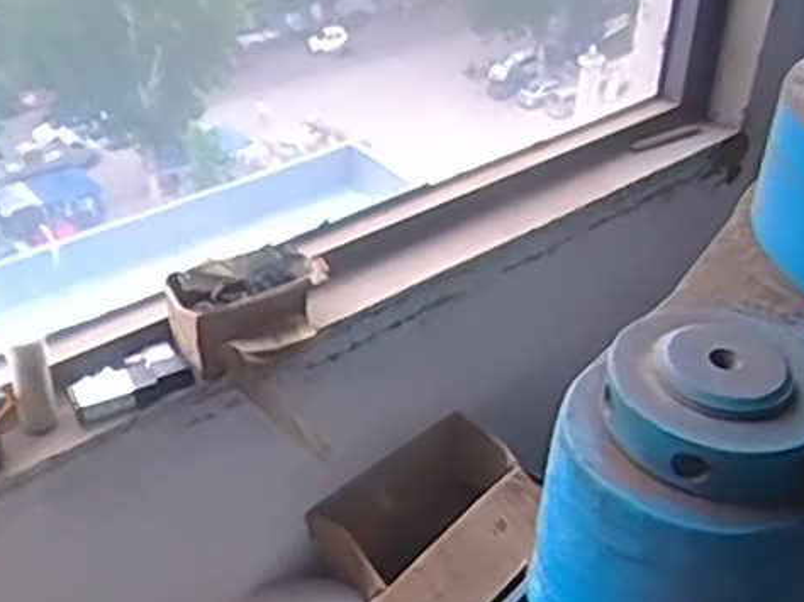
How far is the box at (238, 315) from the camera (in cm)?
104.6
